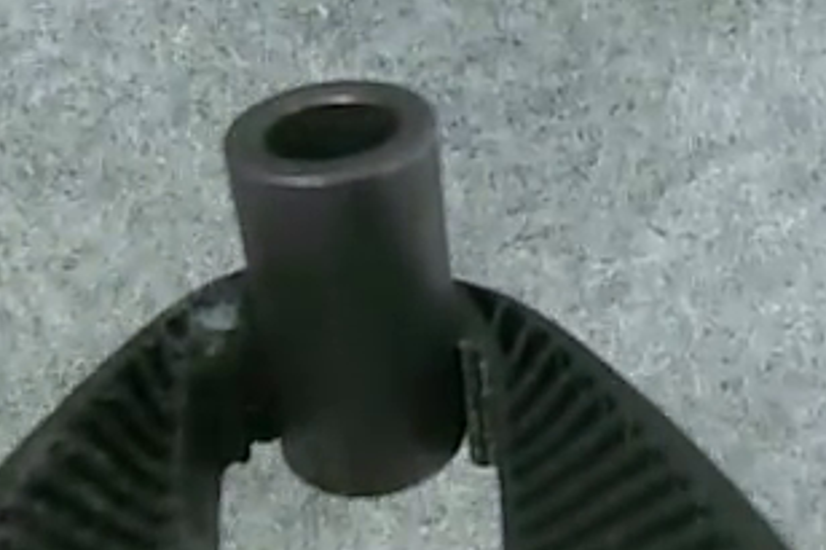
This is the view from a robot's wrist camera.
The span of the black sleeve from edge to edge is 21 mm.
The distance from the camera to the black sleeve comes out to 114 mm.
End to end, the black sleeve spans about 44 mm.
